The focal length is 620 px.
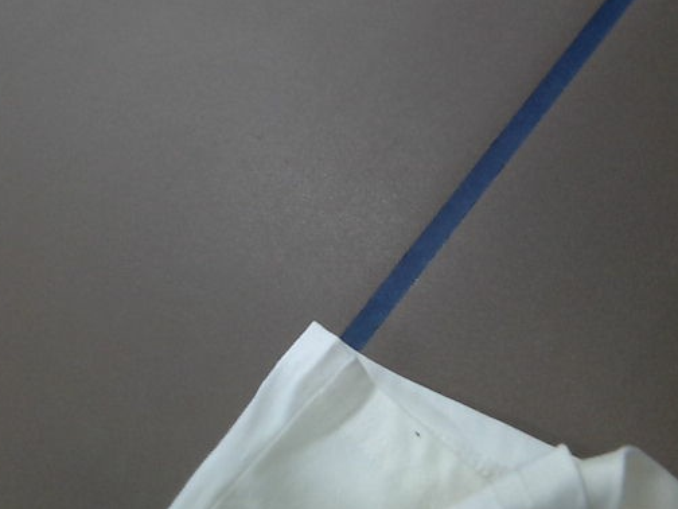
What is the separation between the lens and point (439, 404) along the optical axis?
8.11 inches

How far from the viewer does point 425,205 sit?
0.803ft

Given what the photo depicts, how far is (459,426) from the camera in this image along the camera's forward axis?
0.200 m

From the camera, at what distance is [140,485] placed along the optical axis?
0.229 m

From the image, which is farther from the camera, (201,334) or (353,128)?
(353,128)

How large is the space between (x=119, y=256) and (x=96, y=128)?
8.2cm

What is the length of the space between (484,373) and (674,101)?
5.01 inches

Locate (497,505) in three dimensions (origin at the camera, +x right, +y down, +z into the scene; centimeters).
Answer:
(4.0, 6.4, 15.6)

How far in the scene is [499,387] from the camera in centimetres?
20.5

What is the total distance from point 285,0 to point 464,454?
0.793 feet

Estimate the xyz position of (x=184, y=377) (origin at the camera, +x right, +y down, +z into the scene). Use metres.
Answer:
(-0.060, 0.048, 0.244)

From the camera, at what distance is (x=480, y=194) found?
9.41 inches

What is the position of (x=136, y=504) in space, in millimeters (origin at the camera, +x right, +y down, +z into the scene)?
(-73, 90, 226)

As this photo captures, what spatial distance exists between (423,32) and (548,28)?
0.055 metres

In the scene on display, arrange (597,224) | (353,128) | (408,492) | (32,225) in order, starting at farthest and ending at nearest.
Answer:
(32,225)
(353,128)
(597,224)
(408,492)

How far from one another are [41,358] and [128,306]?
0.044 meters

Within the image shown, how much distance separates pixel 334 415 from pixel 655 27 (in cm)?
19.9

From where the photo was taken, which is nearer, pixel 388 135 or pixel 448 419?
pixel 448 419

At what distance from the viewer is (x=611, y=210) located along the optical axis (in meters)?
0.220

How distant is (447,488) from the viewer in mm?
193

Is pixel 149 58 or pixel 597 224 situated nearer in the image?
pixel 597 224

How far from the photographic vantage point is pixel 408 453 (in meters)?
0.202

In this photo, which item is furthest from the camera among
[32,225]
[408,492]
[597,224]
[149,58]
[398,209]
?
[149,58]
